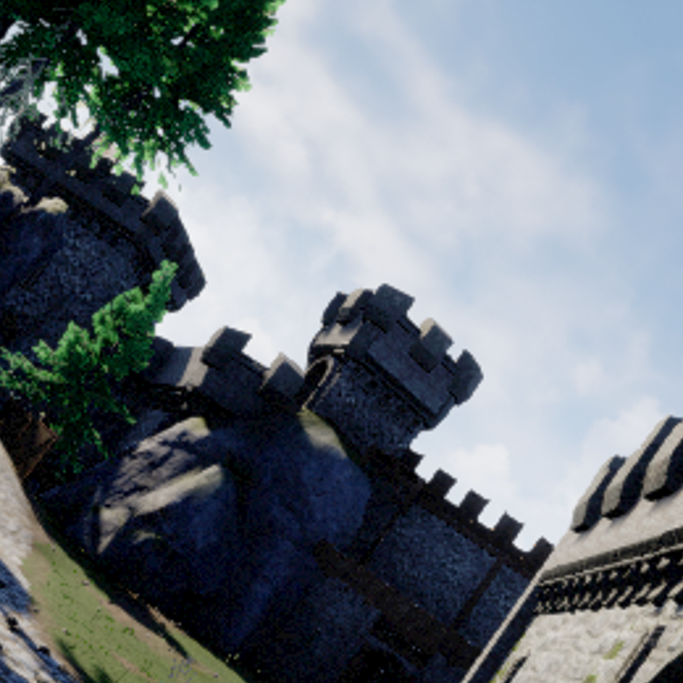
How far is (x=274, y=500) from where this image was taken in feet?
111

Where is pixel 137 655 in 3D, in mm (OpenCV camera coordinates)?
(-4855, 7410, 18550)

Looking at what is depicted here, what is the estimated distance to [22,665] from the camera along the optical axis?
12.2 meters

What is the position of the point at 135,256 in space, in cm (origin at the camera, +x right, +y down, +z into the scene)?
(-1243, -471, 5087)

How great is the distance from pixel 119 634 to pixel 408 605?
15.3 metres

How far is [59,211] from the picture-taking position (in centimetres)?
2539

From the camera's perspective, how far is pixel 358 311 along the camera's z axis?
41.7m

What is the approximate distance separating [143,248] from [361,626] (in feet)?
90.1

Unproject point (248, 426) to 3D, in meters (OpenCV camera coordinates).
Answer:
(-4.16, 3.84, 36.12)

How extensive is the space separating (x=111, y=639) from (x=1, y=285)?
11.4 meters

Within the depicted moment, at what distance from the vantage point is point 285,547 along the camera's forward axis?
107 feet

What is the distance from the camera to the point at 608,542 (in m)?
20.1

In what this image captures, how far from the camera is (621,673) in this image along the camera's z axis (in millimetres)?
13767

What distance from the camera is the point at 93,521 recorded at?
31.4 meters

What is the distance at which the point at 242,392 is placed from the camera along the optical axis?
37864mm

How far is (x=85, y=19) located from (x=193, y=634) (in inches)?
756
